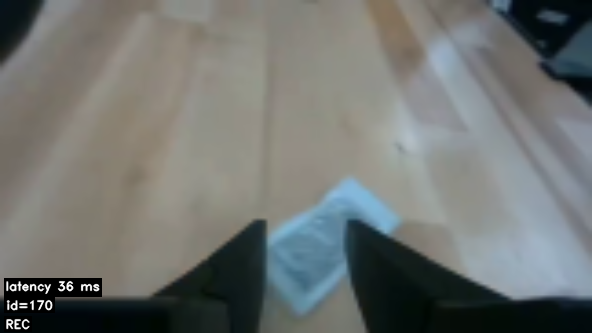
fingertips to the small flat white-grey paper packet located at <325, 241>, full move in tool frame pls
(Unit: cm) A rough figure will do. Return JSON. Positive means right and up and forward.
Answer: {"right_cm": 1, "up_cm": -1, "forward_cm": 2}
